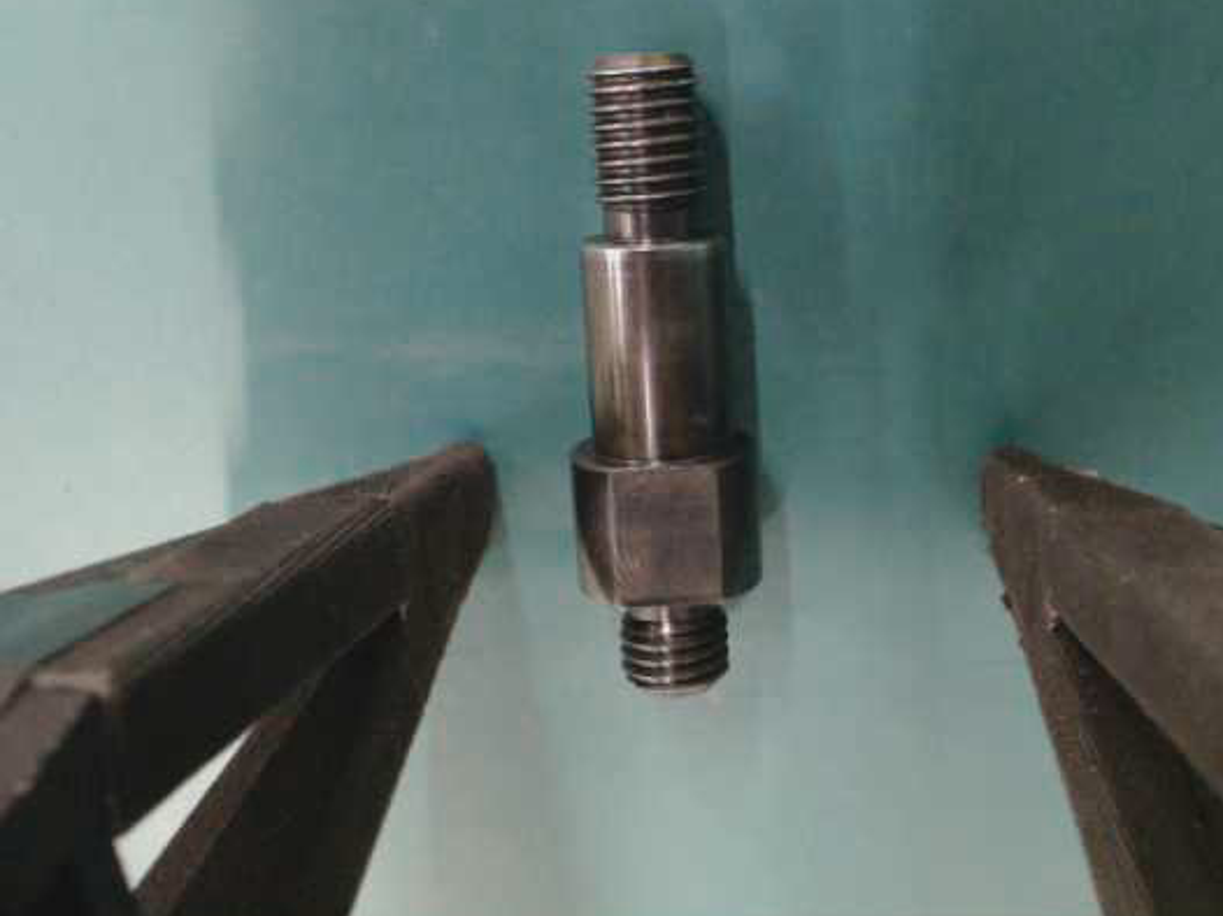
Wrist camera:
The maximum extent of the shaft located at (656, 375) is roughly 6.5 centimetres.
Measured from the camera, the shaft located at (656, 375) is 14.9 centimetres away.
